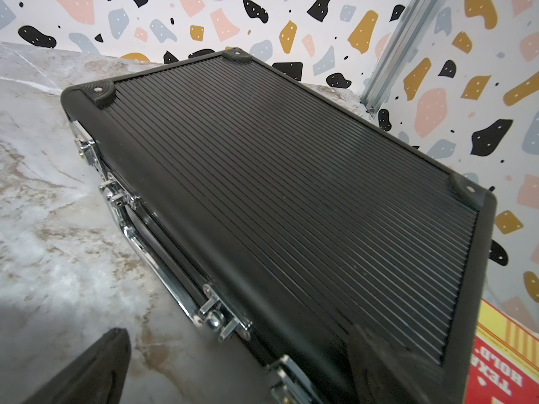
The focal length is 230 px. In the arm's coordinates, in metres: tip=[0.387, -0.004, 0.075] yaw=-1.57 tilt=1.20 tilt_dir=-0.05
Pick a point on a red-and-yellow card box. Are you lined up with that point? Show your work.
Red-and-yellow card box: pixel (506, 362)
Spot straight below the gripper: (228, 369)
Gap right in the image ≈ 0.175 m
Gap up in the image ≈ 0.006 m
Image right, in the arm's axes = (cos(yaw), sin(yaw)) = (cos(-1.57), sin(-1.57)) = (0.001, -1.000)
Image up, in the arm's axes = (-sin(yaw), cos(yaw)) = (1.000, 0.001)
Move = gap right × image right + gap up × image up = 0.175 × (0.001, -1.000) + 0.006 × (1.000, 0.001) = (0.006, -0.175) m
Target = tip + move = (0.387, -0.004) + (0.006, -0.175) = (0.393, -0.179) m
Distance to move = √(0.006² + (-0.175)²) = 0.175 m
Lined up (within 0.02 m)? 0.175 ≥ 0.02, so no
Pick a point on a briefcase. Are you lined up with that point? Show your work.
Briefcase: pixel (272, 198)
Spot straight below the gripper: (228, 369)
Gap right in the image ≈ 0.018 m
Gap up in the image ≈ 0.074 m
Image right, in the arm's axes = (cos(yaw), sin(yaw)) = (cos(-1.57), sin(-1.57)) = (0.001, -1.000)
Image up, in the arm's axes = (-sin(yaw), cos(yaw)) = (1.000, 0.001)
Move = gap right × image right + gap up × image up = 0.018 × (0.001, -1.000) + 0.074 × (1.000, 0.001) = (0.074, -0.018) m
Target = tip + move = (0.387, -0.004) + (0.074, -0.018) = (0.461, -0.022) m
Distance to move = √(0.074² + (-0.018)²) = 0.076 m
Lined up (within 0.02 m)? 0.076 ≥ 0.02, so no
